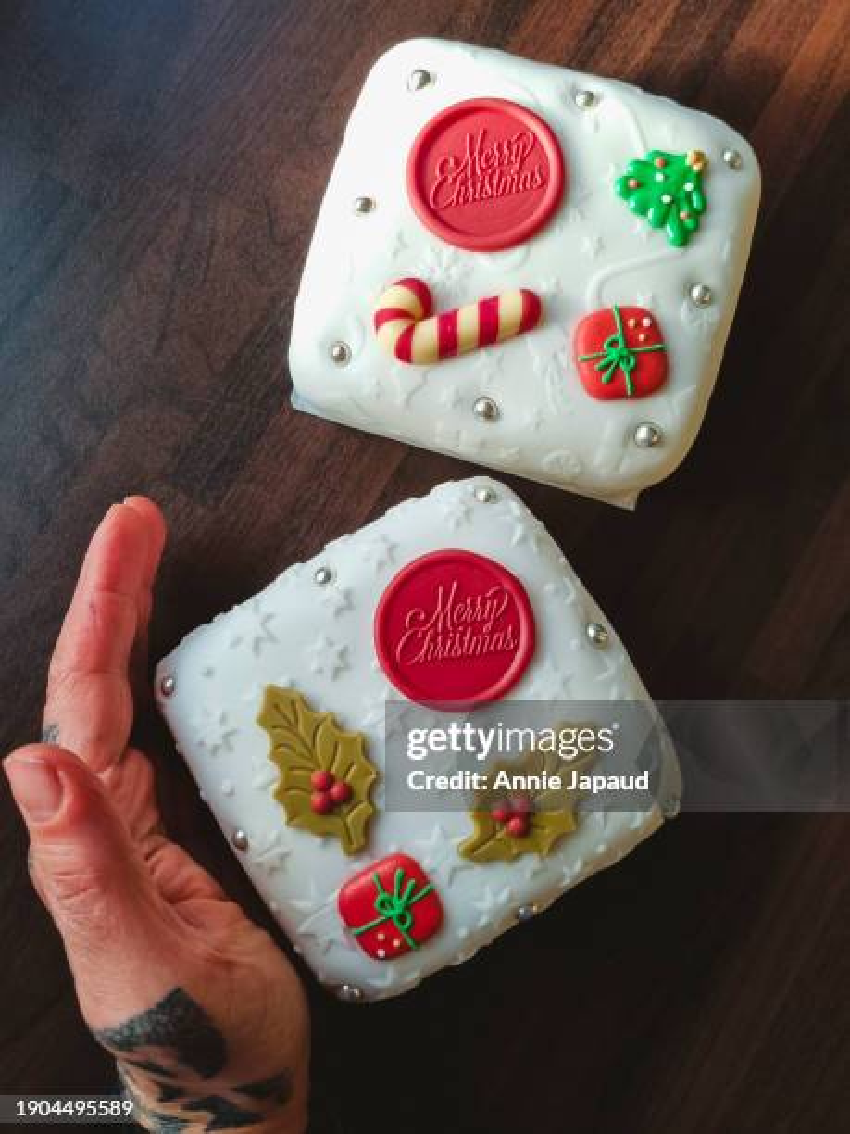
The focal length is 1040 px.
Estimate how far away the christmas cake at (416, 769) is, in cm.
28.9
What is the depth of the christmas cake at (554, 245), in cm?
29.6
